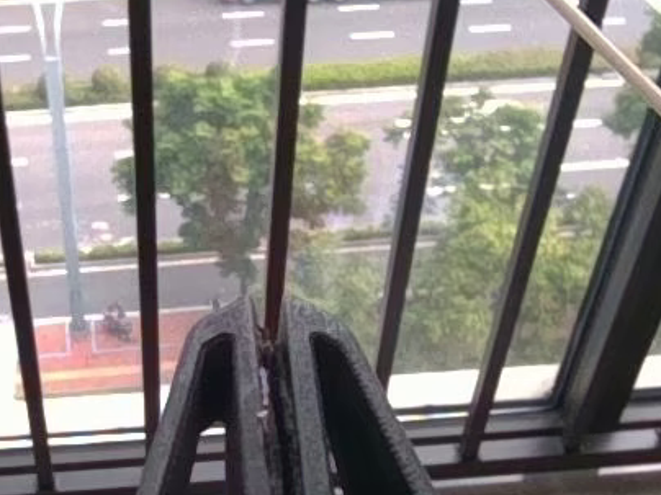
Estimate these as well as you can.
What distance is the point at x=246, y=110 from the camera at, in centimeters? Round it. 96 cm.
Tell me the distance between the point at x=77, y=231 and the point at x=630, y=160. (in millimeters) 548 mm.
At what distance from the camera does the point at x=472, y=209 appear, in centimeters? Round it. 110 cm.
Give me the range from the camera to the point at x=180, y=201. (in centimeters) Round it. 101 cm.
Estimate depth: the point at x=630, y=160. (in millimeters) 1121 mm.
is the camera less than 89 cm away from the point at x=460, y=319 No.
